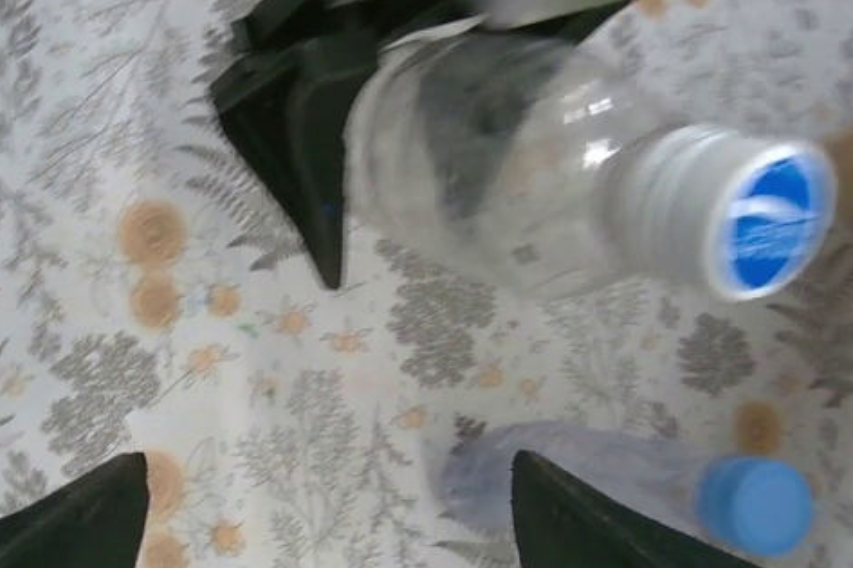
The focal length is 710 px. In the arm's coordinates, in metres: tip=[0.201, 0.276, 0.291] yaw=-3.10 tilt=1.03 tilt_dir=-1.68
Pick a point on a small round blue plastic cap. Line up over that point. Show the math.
Small round blue plastic cap: at (756, 505)
Going straight down, the gripper lands at: (225, 475)
Gap right in the picture ~ 0.157 m
Gap up in the picture ~ -0.012 m
Picture right, in the arm's axes = (cos(yaw), sin(yaw)) = (cos(-3.10), sin(-3.10)) = (-0.999, -0.042)
Picture up, in the arm's axes = (-sin(yaw), cos(yaw)) = (0.042, -0.999)
Move = gap right * picture right + gap up * picture up = 0.157 * (-0.999, -0.042) + (-0.012) * (0.042, -0.999) = (-0.157, 0.005) m
New position = tip + move = (0.201, 0.276) + (-0.157, 0.005) = (0.044, 0.281) m
Distance to move = sqrt((-0.157)**2 + 0.005**2) = 0.157 m
Lined up before moving (within 0.02 m)? 0.157 >= 0.02, so no
